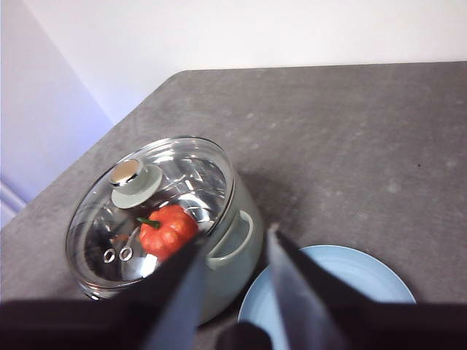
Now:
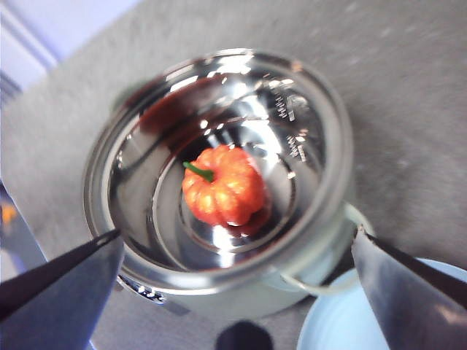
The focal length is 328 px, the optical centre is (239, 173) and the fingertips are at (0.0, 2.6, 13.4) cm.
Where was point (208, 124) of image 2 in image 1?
[156, 201]
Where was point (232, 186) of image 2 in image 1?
[172, 226]
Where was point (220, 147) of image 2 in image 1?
[163, 207]
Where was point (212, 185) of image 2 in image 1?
[159, 229]
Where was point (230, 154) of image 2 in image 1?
[170, 208]
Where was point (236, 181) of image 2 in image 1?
[175, 222]
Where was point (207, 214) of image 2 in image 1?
[157, 249]
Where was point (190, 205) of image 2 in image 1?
[145, 247]
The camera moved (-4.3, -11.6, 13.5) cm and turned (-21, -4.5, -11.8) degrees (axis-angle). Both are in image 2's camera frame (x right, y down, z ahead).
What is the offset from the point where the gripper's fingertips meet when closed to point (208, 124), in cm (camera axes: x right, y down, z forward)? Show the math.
In image 1: (156, 201)
Lens distortion: small
Without the rotation = (156, 201) rotated by (21, 4.5, 11.8) degrees = (189, 64)
Parallax in y = 64 − 124 = -60 px
Pixels from centre = 64 − 173 = -109 px
Depth = (focal length × move down − pixels from centre × move ahead) / parallax = (328 × (-11.6) − (-109) × 13.5) / (-60) = (-3804.8 − (-1471.5)) / (-60) = -2333.3 / (-60) = 38.9 cm
Right of the camera = (x − centre x) × depth / focal length = (208 − 239) × 38.9 / 328 = -3.7 cm
Down from the camera = (y − centre y) × depth / focal length = (124 − 173) × 38.9 / 328 = -5.8 cm
From the fingertips = (right, down, depth) − fingertips = (-3.7, -5.8, 38.9) − (0.0, 2.6, 13.4) = (-3.7, -8.4, 25.5) cm
Would closing now pinch that exact spot? no
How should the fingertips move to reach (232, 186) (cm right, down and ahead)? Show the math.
In image 1: (172, 226)
Lens distortion: small
Without the rotation = (172, 226) rotated by (21, 4.5, 11.8) degrees = (201, 93)
Parallax in y = 93 − 186 = -93 px
Pixels from centre = 93 − 173 = -80 px
Depth = (focal length × move down − pixels from centre × move ahead) / parallax = (328 × (-11.6) − (-80) × 13.5) / (-93) = (-3804.8 − (-1080)) / (-93) = -2724.8 / (-93) = 29.3 cm
Right of the camera = (x − centre x) × depth / focal length = (232 − 239) × 29.3 / 328 = -0.6 cm
Down from the camera = (y − centre y) × depth / focal length = (186 − 173) × 29.3 / 328 = 1.2 cm
From the fingertips = (right, down, depth) − fingertips = (-0.6, 1.2, 29.3) − (0.0, 2.6, 13.4) = (-0.6, -1.4, 15.9) cm
Would closing now pinch that exact spot? no
